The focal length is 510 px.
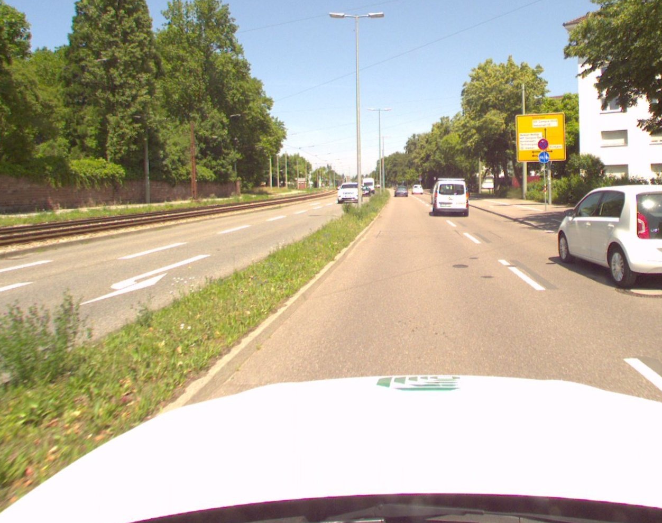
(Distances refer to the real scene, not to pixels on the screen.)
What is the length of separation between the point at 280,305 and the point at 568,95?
195 feet

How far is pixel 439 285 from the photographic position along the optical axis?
7.47 m

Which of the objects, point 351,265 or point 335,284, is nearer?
point 335,284

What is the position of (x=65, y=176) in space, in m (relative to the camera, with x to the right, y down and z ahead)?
(-17.47, -5.82, 37.24)

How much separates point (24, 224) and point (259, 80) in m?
54.7

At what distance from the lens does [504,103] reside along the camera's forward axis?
5133cm

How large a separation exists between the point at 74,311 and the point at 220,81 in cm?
6653

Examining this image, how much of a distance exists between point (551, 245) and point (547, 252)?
133cm

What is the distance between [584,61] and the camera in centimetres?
1629

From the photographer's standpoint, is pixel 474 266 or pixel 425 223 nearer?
pixel 474 266

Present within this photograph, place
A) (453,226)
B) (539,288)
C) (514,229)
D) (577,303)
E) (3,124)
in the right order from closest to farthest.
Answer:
(577,303)
(539,288)
(514,229)
(453,226)
(3,124)

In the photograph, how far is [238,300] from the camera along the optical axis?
6.02 metres

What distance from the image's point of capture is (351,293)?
7.23 meters

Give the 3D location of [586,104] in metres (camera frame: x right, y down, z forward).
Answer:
(20.32, -12.09, 37.00)

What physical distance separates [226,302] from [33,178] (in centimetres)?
3359

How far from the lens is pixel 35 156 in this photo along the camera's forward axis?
3625 centimetres

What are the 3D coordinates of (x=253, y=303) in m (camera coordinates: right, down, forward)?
(-0.82, 0.44, 6.09)

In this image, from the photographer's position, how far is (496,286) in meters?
7.20

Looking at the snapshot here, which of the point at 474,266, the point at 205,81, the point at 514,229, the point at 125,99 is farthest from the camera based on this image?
the point at 205,81

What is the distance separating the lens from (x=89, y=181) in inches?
1573

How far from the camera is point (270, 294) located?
6589 millimetres

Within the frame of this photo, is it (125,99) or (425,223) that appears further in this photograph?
(125,99)

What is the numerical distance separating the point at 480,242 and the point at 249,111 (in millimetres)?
65417
